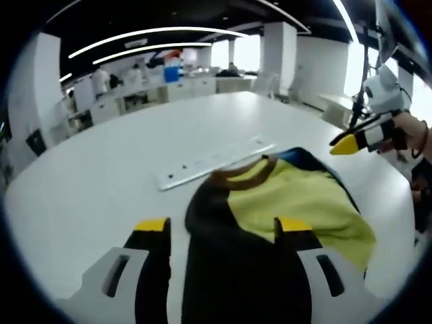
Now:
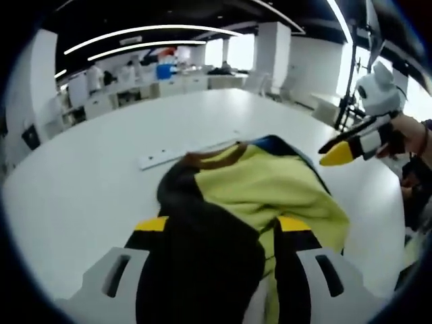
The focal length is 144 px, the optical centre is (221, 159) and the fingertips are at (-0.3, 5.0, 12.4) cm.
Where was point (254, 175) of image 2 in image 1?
[288, 195]
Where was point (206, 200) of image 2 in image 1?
[243, 228]
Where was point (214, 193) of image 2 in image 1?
[250, 219]
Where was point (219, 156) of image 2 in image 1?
[248, 174]
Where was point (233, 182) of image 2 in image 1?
[268, 205]
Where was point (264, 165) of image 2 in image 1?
[296, 183]
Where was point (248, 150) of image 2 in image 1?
[277, 165]
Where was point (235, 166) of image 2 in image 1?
[267, 185]
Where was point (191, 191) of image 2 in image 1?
[222, 217]
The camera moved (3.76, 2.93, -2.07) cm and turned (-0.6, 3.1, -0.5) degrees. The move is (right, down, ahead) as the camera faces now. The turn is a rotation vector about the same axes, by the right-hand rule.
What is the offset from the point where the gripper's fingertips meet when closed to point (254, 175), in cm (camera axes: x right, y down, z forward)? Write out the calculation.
Same point in image 1: (288, 195)
Lens distortion: too large to triangulate
Estimated depth ≈ 19.9 cm
Right of the camera ≈ 4.7 cm
Down from the camera ≈ 2.4 cm
Offset = (right, down, depth) - fingertips = (4.7, 2.4, 19.9) - (-0.3, 5.0, 12.4) = (5.0, -2.6, 7.5) cm
Between the fingers? no
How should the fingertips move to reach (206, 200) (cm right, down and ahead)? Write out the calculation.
Same point in image 1: (243, 228)
Lens distortion: too large to triangulate
Estimated depth ≈ 19.1 cm
Right of the camera ≈ -2.0 cm
Down from the camera ≈ 5.6 cm
Offset = (right, down, depth) - fingertips = (-2.0, 5.6, 19.1) - (-0.3, 5.0, 12.4) = (-1.7, 0.6, 6.7) cm
Between the fingers? no
